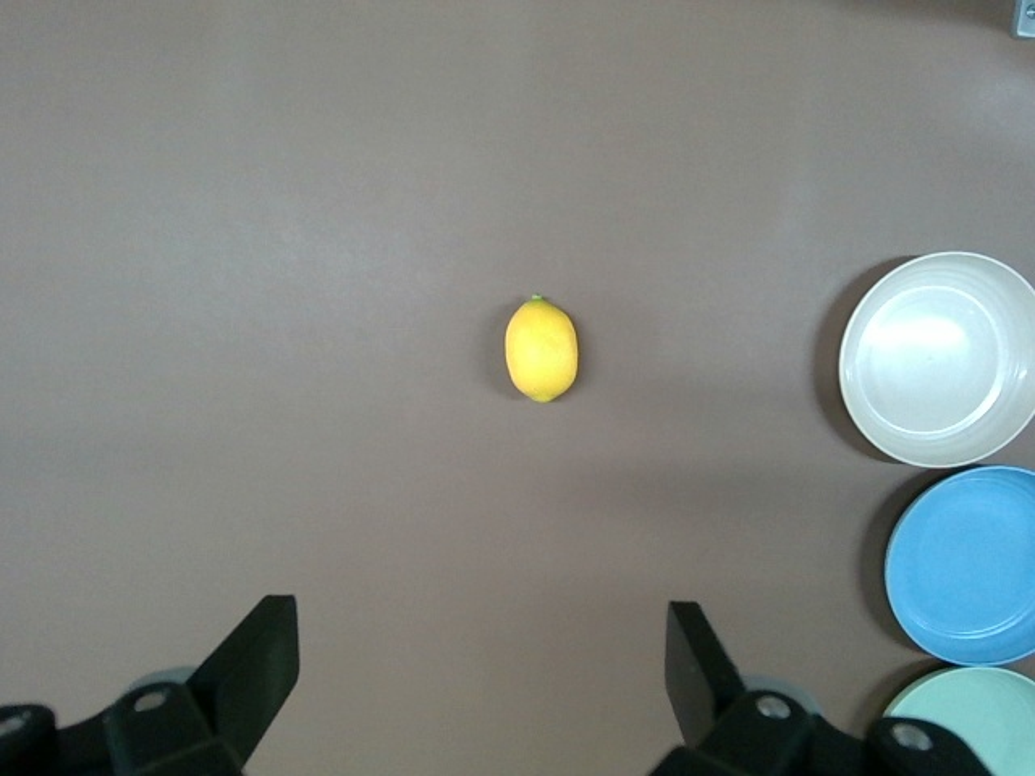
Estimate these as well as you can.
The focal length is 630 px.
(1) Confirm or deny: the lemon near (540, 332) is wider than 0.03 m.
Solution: yes
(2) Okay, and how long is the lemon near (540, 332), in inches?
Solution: 3.6 in
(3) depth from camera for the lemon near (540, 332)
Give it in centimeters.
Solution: 52.4 cm
